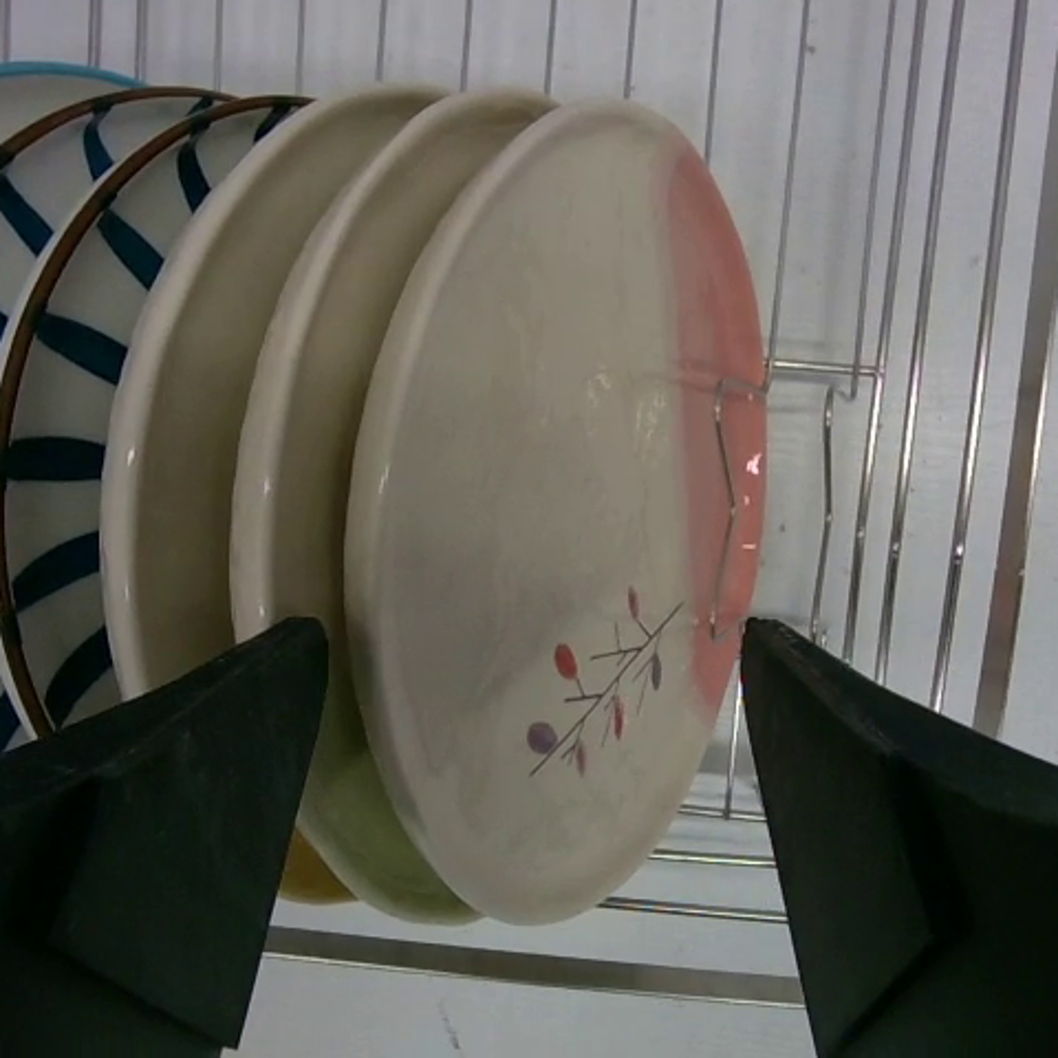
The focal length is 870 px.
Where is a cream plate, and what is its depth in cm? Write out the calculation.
Position in the image: (541, 578)
Opposite edges: (510, 919), (600, 104)
Size in pixels = √((600 - 510)² + (919 - 104)²) = 820 px
Physical size ≈ 18.7 cm
Depth = focal length × physical size / size in pixels = 870 × 18.7 / 820 = 19.8 cm
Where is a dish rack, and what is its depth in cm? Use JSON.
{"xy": [834, 115], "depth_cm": 32.0}
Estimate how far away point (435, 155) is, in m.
0.173
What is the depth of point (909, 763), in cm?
8.2
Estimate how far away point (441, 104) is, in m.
0.172
